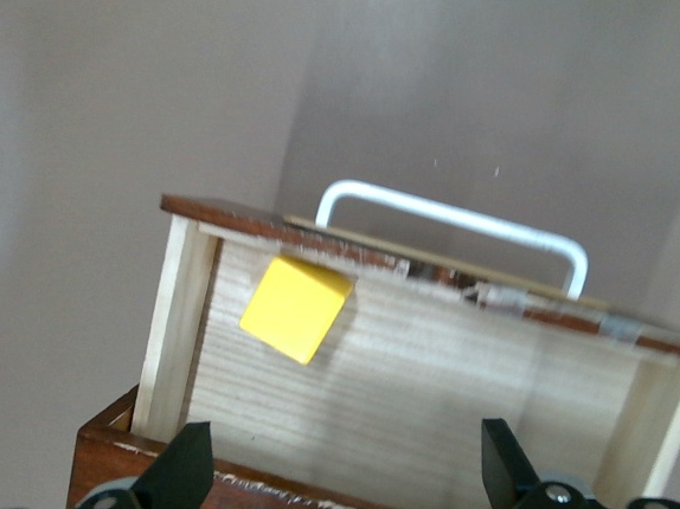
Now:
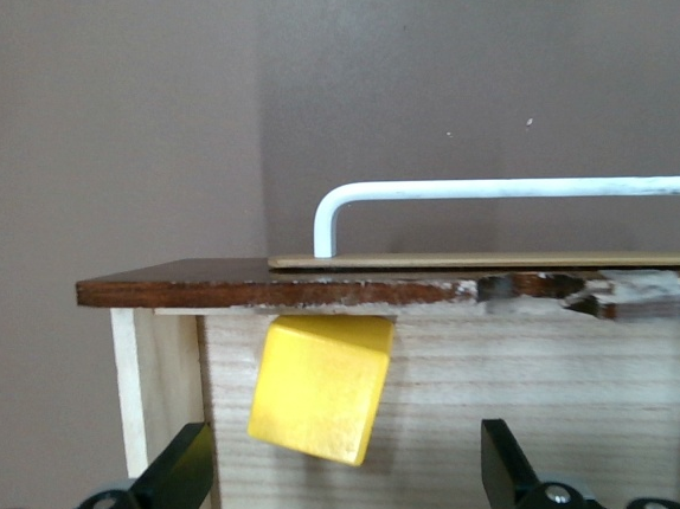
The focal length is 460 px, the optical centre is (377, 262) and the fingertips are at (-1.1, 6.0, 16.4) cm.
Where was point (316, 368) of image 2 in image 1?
[294, 297]
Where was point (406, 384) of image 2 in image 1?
[351, 328]
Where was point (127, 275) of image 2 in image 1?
[193, 198]
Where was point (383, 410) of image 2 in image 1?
[329, 342]
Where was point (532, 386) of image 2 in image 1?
[435, 353]
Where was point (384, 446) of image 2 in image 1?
[322, 368]
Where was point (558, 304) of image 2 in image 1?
[459, 294]
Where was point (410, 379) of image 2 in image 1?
[354, 326]
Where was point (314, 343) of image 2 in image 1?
[299, 279]
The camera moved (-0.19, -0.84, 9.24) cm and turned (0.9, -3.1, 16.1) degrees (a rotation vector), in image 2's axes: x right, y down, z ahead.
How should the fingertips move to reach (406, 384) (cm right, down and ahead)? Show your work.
Match in image 1: (351, 328)
Lens distortion: small
With the camera's turn undone = (351, 328) rotated by (-0.9, 3.1, -16.1) degrees = (396, 336)
Disparity in y = 336 - 384 = -48 px
Pixels from centre = 336 - 262 = 74 px
Depth = (focal length · move down - pixels from centre · move ahead) / disparity = (460 · (-0.84) - 74 · 9.24) / (-48) = (-386.4 - 683.76) / (-48) = -1070.16 / (-48) = 22.3 cm
Right of the camera = (x - centre x) · depth / focal length = (406 - 377) · 22.3 / 460 = 1.4 cm
Down from the camera = (y - centre y) · depth / focal length = (384 - 262) · 22.3 / 460 = 5.9 cm
From the fingertips = (right, down, depth) - fingertips = (1.4, 5.9, 22.3) - (-1.1, 6.0, 16.4) = (2.5, -0.1, 5.9) cm
Would closing now pinch that exact spot? no
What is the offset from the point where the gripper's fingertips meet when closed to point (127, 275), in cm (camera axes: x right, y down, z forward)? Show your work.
Match in image 1: (193, 198)
Lens distortion: small
With the camera's turn undone = (193, 198) rotated by (-0.9, 3.1, -16.1) degrees = (212, 255)
Disparity in x = 212 - 127 = 85 px
Pixels from centre = 212 - 377 = -165 px
Depth = (focal length · move right - pixels from centre · move ahead) / disparity = (460 · (-0.19) - (-165) · 9.24) / 85 = (-87.4 - (-1524.6)) / 85 = 1437.2 / 85 = 16.9 cm
Right of the camera = (x - centre x) · depth / focal length = (127 - 377) · 16.9 / 460 = -9.2 cm
Down from the camera = (y - centre y) · depth / focal length = (275 - 262) · 16.9 / 460 = 0.5 cm
From the fingertips = (right, down, depth) - fingertips = (-9.2, 0.5, 16.9) - (-1.1, 6.0, 16.4) = (-8.1, -5.5, 0.5) cm
Would closing now pinch that exact spot? no
